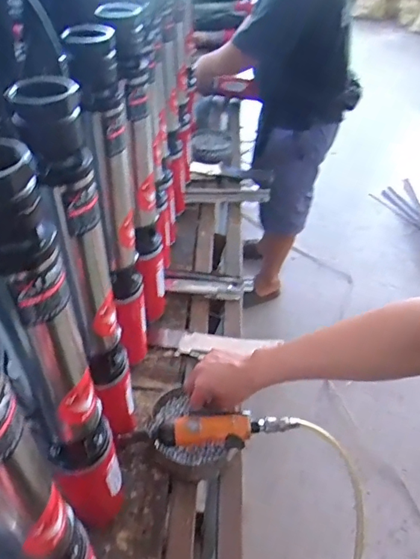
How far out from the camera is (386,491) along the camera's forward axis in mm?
1580

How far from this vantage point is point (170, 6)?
0.980 metres

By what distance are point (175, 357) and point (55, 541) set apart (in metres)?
0.487

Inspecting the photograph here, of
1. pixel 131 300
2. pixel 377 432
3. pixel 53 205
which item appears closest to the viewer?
pixel 53 205

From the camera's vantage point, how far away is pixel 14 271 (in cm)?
34.1

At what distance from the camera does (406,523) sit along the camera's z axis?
1.455m

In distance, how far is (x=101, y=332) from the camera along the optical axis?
55.6cm

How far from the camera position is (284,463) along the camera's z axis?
1649 millimetres

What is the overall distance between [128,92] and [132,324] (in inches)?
14.07

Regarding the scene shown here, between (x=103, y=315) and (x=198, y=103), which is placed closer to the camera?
(x=103, y=315)

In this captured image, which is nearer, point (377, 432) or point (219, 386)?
point (219, 386)

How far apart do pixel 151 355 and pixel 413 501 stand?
1.213m

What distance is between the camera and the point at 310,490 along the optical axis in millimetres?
1588

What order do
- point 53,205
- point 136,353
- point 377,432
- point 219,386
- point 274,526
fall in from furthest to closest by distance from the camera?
1. point 377,432
2. point 274,526
3. point 136,353
4. point 219,386
5. point 53,205

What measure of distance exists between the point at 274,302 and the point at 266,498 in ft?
3.244

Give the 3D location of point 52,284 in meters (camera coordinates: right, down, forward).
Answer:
(-0.121, 0.004, 0.357)

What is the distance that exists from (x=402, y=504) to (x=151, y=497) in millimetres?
1224

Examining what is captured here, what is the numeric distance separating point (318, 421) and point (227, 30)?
6.158 ft

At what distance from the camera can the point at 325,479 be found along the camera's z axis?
5.309ft

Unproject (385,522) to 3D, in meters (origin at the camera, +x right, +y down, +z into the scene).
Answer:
(0.542, 0.753, 1.450)

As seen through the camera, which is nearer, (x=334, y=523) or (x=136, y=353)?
(x=136, y=353)

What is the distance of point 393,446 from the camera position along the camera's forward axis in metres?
1.677

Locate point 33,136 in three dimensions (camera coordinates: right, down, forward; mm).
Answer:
(-149, -121, 398)
